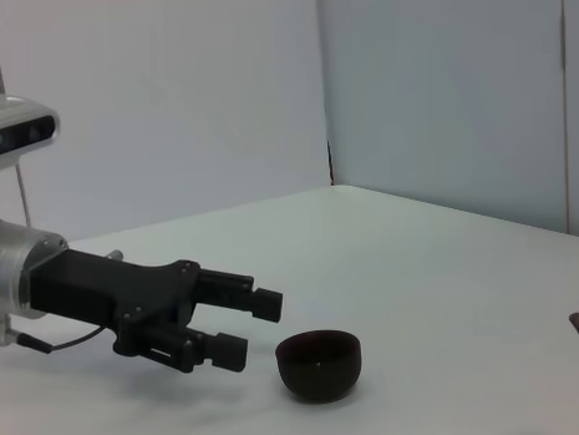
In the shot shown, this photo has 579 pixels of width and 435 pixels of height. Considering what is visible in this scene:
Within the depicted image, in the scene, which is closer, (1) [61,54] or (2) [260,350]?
(2) [260,350]

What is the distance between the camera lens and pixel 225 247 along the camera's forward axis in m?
0.793

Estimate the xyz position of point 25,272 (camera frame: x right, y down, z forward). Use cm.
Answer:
(-16.1, 3.3, 46.4)

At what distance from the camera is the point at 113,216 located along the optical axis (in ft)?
2.948

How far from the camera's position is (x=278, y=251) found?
2.489 feet

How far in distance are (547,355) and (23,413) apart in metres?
0.328

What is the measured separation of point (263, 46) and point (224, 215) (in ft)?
0.711

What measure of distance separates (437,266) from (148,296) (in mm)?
301

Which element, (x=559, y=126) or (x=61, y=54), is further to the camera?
(x=61, y=54)

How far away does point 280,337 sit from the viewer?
0.544 m

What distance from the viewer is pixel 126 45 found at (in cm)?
86.4

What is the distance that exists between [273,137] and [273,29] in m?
0.136

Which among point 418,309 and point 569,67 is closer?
point 418,309

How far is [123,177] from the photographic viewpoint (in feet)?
2.936

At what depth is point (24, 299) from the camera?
0.468m

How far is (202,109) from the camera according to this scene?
3.035 ft

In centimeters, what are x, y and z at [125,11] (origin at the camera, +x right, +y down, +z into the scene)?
(-18.5, -23.2, 85.6)

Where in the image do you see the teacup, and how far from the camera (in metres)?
[319, 364], 0.432 metres
